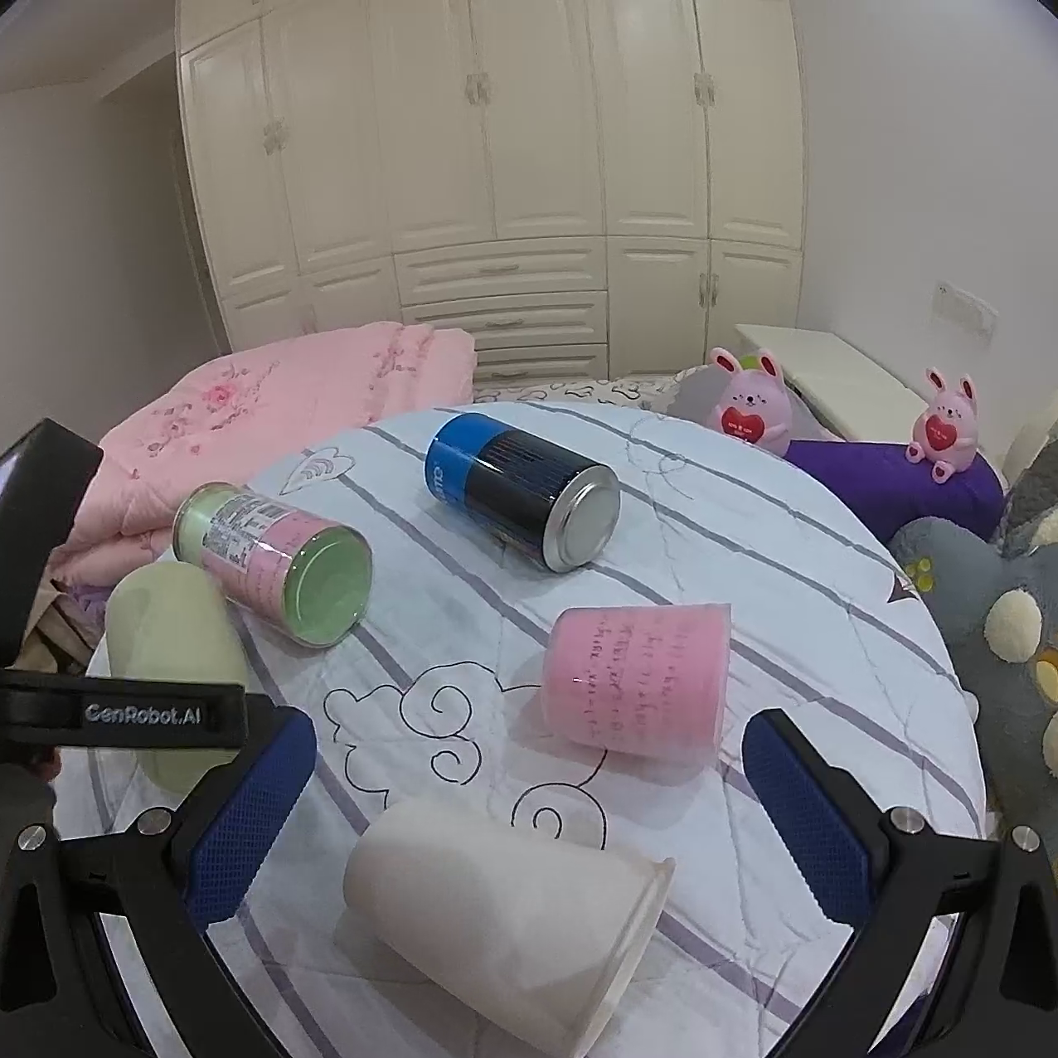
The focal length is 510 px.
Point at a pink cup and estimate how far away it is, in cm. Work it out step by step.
Pixel: (640, 677)
Edge pixels: (542, 671), (726, 687)
Span in the image = √((726 - 542)² + (687 - 671)²) = 185 px
Real span ≈ 6.6 cm
Depth = focal length · real span / span in the image = 510 · 6.6 / 185 = 18.2 cm
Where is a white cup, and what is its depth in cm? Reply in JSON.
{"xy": [512, 913], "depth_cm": 10.5}
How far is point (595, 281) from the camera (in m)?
1.674
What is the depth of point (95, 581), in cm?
83.8
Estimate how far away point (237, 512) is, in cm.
25.5
